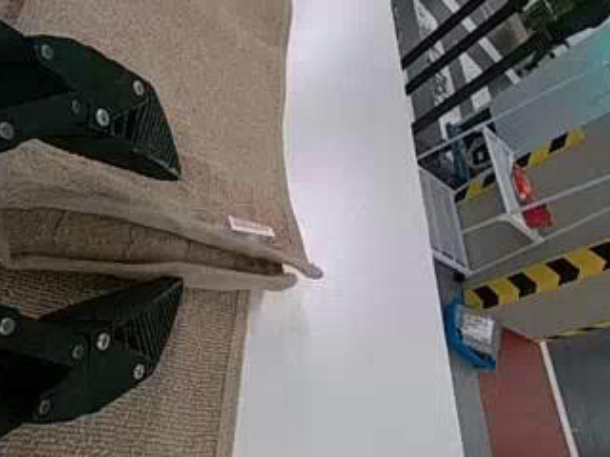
the point at [378, 431] camera range = 26.4 centimeters
estimated depth of the point at [603, 139] = 183.6 centimeters
nearest to cam (the point at [143, 391]|the point at [401, 18]) = the point at [143, 391]
d(the point at [366, 18], the point at [603, 139]) = 182.1 centimeters
the point at [469, 278] camera distance = 210.3 centimeters
Distance (the point at [401, 18], the point at [469, 278]) = 246.0 centimeters
d(the point at [378, 431], the point at [366, 84]) = 36.8 centimeters
the point at [366, 18] depth (from camera) = 56.8 centimeters
